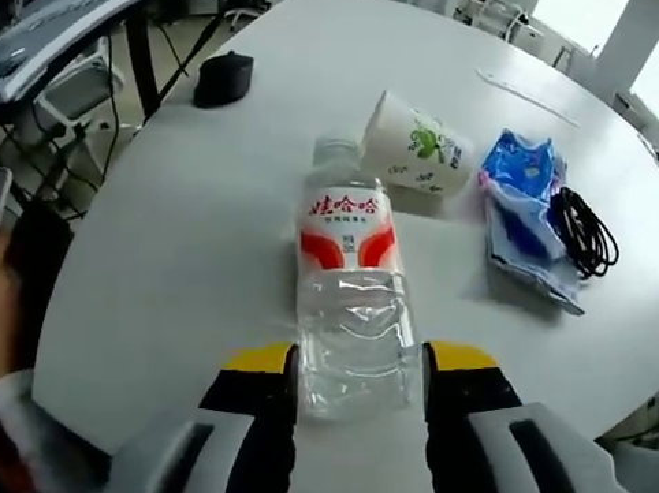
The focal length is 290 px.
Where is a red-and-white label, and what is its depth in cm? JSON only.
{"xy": [347, 231], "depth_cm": 13.3}
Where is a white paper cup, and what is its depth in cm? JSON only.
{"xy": [412, 152], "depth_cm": 19.2}
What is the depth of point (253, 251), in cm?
17.5
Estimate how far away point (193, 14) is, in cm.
217.7
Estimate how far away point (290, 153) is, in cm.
23.3
